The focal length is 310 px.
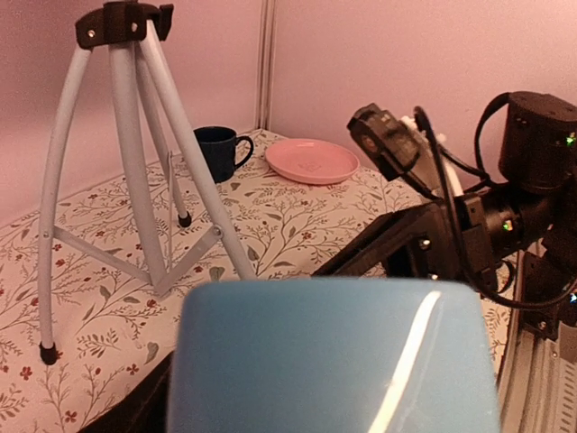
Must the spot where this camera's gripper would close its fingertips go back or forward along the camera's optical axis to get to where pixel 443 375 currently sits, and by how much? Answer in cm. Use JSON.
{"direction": "back", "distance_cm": 4.9}

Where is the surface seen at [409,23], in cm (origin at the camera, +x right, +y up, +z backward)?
(25.8, 39.5, -52.2)

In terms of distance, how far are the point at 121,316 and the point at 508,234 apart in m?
0.38

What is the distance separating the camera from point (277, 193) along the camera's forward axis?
1.810 feet

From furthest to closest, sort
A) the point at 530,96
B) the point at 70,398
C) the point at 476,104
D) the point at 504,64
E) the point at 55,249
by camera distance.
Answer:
the point at 476,104, the point at 504,64, the point at 55,249, the point at 70,398, the point at 530,96

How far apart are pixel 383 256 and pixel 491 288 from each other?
7.3 cm

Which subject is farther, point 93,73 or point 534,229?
point 93,73

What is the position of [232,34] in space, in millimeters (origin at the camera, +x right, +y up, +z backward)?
(-134, 443, -673)

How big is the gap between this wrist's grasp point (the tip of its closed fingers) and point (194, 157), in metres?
0.15

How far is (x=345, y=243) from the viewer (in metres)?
0.45

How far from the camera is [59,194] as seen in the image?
0.50 metres

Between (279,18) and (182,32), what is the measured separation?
284 mm

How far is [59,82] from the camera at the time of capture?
1.366 feet

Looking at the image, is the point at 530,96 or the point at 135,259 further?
the point at 135,259

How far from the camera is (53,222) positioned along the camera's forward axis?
0.19 metres

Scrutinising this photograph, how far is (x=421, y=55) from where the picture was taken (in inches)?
21.24

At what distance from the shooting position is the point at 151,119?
0.880ft

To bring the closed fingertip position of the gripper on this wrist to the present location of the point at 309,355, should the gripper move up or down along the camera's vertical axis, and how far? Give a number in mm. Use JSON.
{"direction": "up", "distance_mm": 28}

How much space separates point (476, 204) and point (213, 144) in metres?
0.44

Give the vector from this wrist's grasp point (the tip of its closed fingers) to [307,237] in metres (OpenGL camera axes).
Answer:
(0.032, 0.015, -0.358)

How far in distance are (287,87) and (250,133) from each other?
0.540 feet

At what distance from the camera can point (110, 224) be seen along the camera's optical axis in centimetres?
43.8

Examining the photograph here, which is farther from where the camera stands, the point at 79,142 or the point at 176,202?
the point at 79,142

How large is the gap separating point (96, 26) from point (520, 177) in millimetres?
305

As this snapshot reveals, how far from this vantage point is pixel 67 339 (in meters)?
0.26

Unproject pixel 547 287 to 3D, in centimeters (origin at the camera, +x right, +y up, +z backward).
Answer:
(38.5, -11.0, -32.9)

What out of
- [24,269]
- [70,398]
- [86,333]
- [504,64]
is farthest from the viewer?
[504,64]
